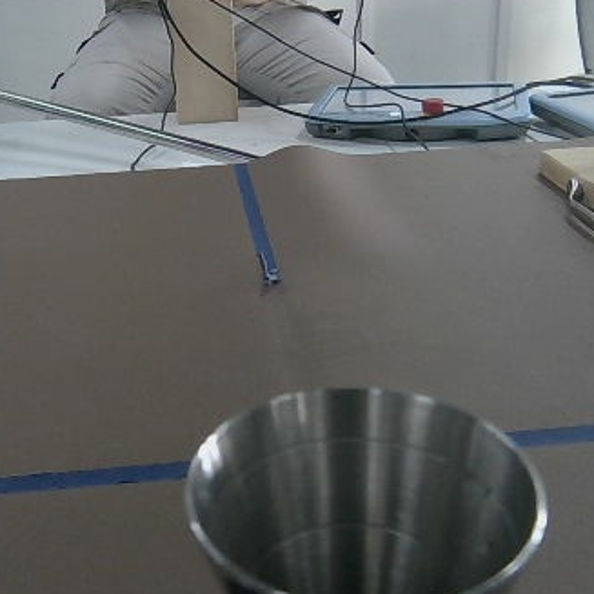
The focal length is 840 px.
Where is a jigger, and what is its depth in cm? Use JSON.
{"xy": [366, 516], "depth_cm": 13.8}
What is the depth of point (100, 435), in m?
0.334
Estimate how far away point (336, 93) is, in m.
1.260
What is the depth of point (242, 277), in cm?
47.1
